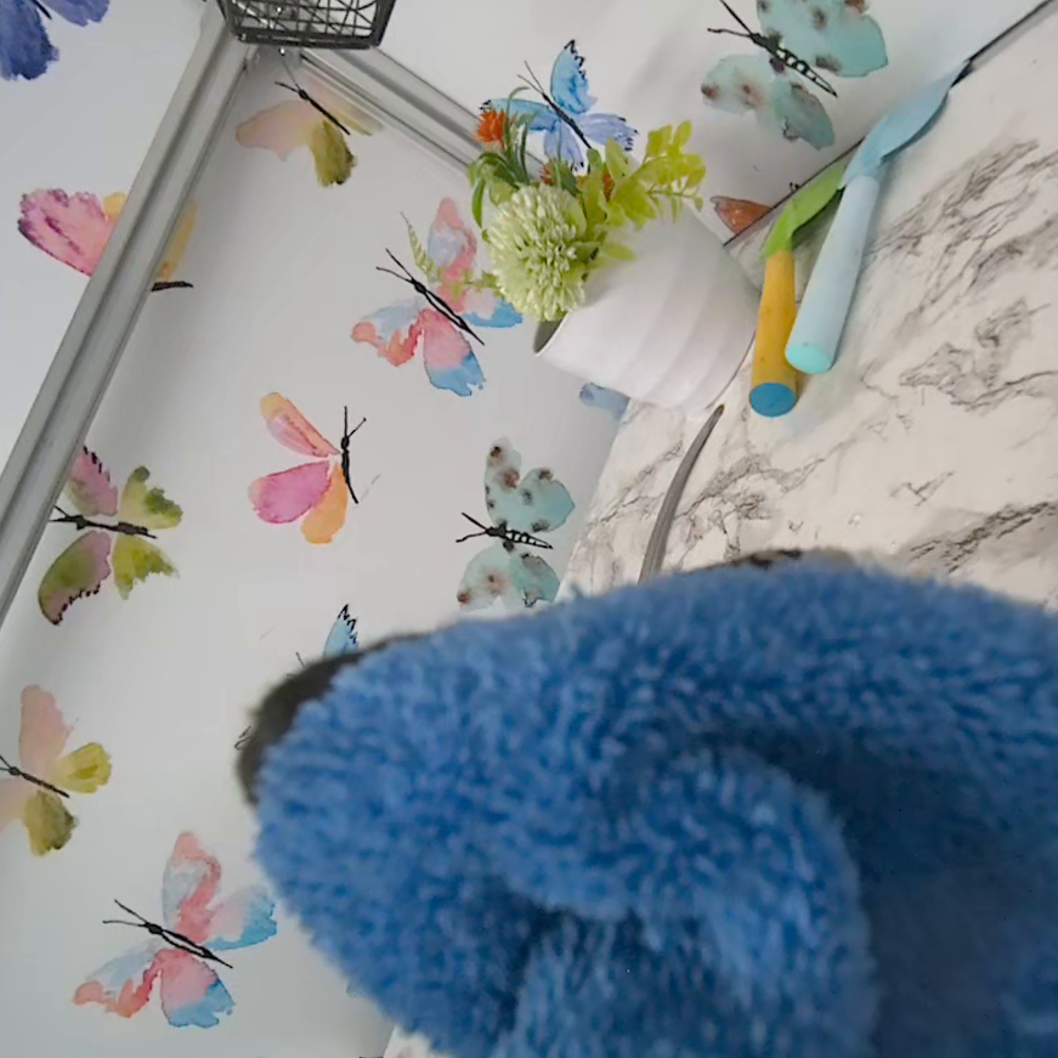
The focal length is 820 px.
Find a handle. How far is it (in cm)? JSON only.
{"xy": [830, 296], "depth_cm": 41.9}
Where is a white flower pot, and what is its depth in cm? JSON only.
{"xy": [651, 338], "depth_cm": 49.7}
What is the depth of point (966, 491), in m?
0.300
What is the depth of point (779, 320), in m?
0.450
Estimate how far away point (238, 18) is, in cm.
37.5
